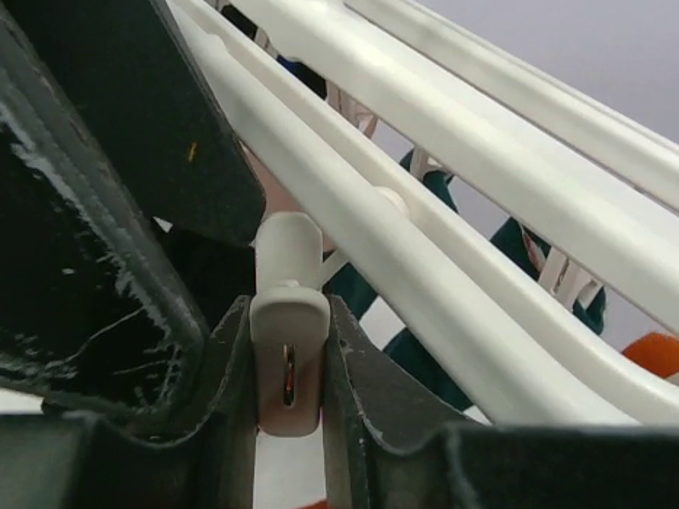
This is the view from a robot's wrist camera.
Need the white clip at (x=288, y=314)'s length.
Options: 1.9 inches | 1.2 inches | 0.8 inches | 3.0 inches
-> 1.9 inches
Tell me the width of the white clip at (x=288, y=314) in the real world.
-> 0.6 inches
